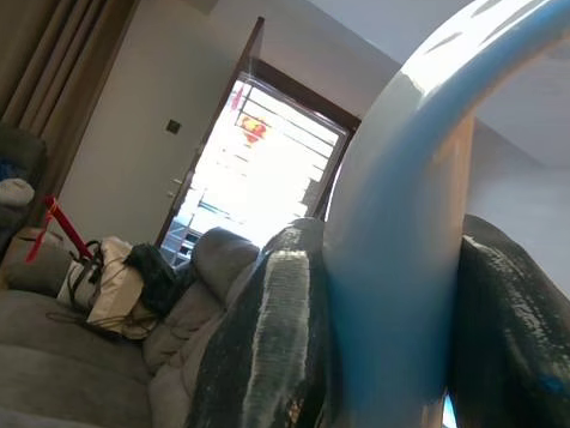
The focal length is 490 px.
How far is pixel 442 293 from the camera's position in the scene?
0.072 metres

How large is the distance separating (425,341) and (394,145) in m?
0.031

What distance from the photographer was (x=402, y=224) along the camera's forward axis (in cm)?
6.7

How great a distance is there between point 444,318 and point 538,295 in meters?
0.016

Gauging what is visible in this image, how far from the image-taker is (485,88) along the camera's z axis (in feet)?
0.209

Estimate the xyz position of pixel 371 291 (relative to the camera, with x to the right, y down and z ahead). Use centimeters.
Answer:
(1.3, 1.2, 7.1)

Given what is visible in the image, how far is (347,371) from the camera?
0.247ft

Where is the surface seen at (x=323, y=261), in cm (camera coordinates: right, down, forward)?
(0.6, 0.7, 7.4)

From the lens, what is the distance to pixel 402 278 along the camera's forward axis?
0.070 m

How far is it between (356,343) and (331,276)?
11mm

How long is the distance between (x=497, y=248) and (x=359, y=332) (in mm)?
24

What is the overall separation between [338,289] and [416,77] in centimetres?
3.3

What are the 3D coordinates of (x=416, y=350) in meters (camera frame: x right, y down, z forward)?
(0.020, 0.021, 0.074)

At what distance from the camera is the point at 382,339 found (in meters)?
0.073

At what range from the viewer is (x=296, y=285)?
0.067 m

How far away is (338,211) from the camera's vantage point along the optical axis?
0.073 meters

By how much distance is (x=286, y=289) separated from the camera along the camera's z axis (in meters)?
0.066
